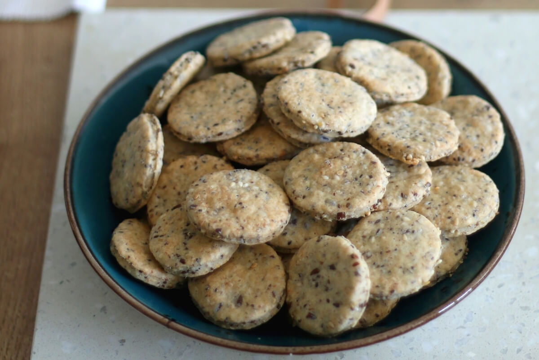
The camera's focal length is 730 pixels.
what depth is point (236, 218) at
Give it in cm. 36.6
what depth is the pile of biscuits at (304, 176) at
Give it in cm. 38.5
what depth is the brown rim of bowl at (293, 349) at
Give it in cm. 34.0
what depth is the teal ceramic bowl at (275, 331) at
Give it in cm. 36.6
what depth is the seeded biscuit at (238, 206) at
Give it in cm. 37.1
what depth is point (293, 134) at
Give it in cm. 39.8
